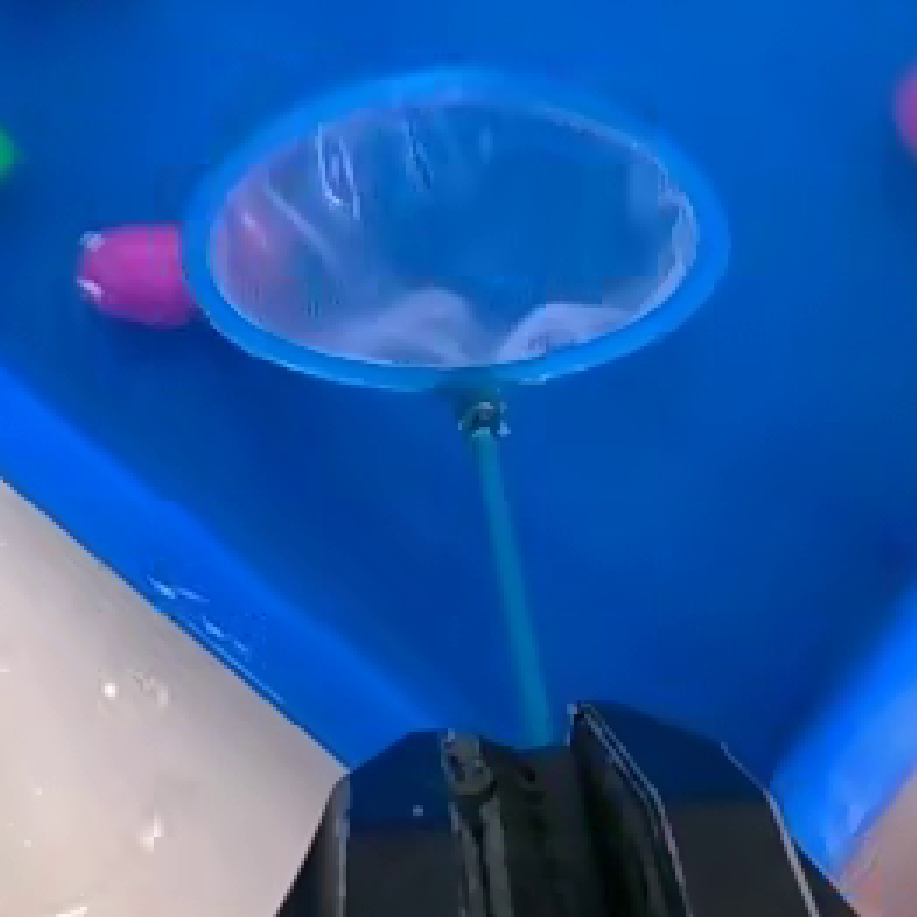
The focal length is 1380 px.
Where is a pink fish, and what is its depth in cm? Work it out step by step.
Pixel: (134, 271)
Edge pixels: (136, 225), (136, 323)
Apparent size = 323 - 225 = 98 px
True size: about 1.6 cm
Distance from the camera = focal length * true size / apparent size = 1380 * 1.6 / 98 = 22.5 cm
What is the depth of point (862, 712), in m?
0.15
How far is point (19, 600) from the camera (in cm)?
24.0
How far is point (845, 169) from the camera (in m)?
0.20
